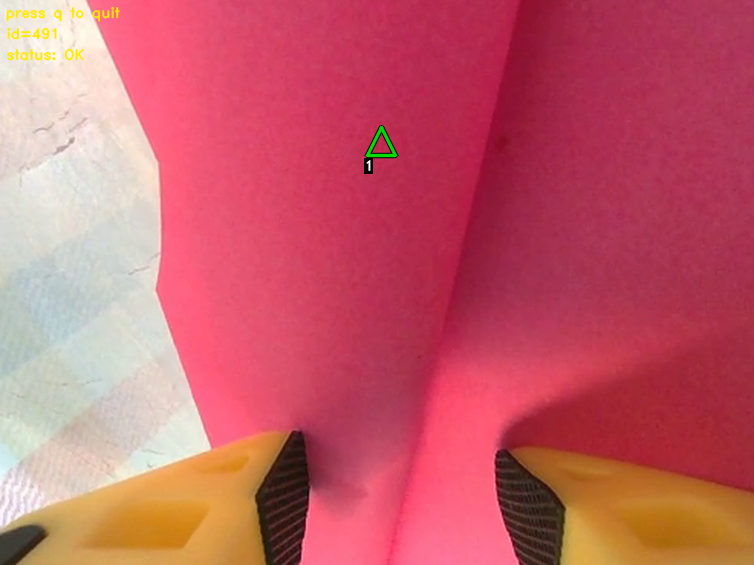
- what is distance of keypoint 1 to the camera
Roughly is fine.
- I'd say 7 centimeters.
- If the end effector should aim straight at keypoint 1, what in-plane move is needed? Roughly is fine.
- I'd say 0 centimeters to the left and 5 centimeters up.
